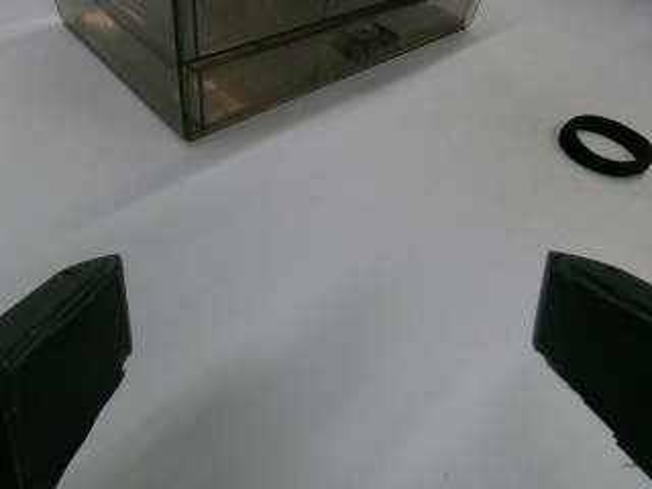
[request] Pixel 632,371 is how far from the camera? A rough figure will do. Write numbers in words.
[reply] Seven centimetres.
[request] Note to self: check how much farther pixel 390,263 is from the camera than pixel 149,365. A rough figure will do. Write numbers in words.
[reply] Four centimetres.
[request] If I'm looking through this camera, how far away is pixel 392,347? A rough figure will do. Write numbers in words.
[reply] Fifteen centimetres.
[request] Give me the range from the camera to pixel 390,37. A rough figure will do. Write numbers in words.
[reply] Twenty-six centimetres.
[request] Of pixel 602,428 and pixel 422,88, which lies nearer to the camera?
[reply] Pixel 602,428.
